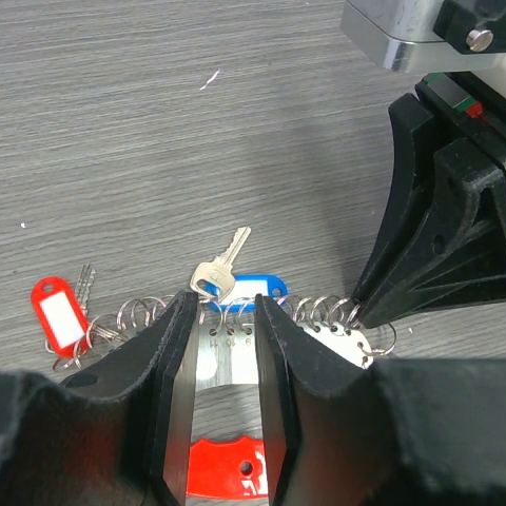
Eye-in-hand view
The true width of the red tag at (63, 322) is 22 mm.
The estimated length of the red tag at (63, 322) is 43 mm.
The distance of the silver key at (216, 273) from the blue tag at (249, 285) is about 20 mm.
